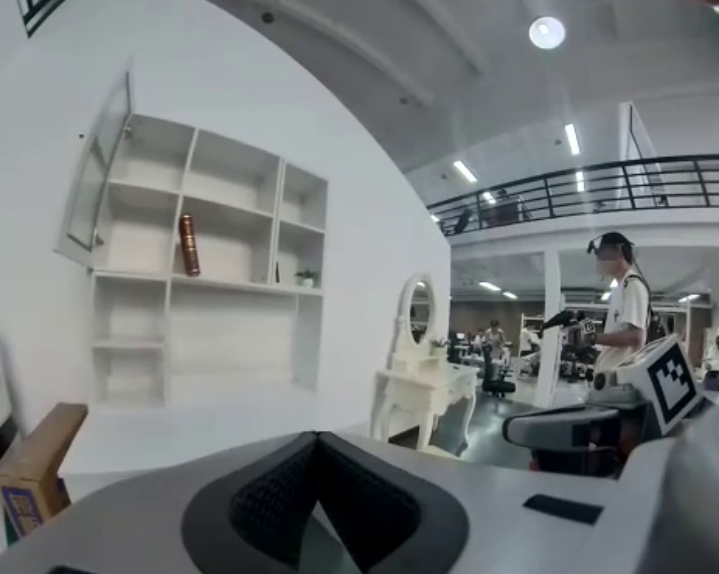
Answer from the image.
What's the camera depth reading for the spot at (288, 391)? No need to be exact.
1.1 metres

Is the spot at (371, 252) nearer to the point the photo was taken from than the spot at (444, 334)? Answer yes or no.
yes

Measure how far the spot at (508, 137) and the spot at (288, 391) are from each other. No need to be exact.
4.9 metres

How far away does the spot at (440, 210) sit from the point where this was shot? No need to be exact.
4.9 metres

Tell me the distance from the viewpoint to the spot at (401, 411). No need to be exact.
1.8 metres

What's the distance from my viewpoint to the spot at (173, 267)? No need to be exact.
0.7 metres

